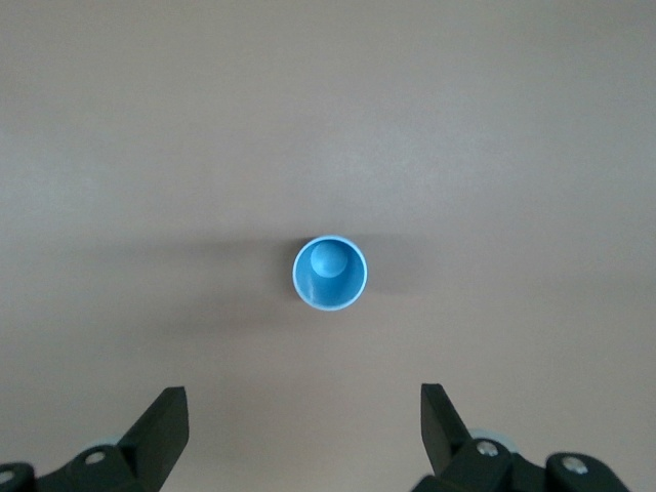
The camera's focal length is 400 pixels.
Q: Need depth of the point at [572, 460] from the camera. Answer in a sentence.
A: As far as I can tell, the point at [572, 460] is 9.5cm from the camera.
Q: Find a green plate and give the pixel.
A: I can't see the green plate here.
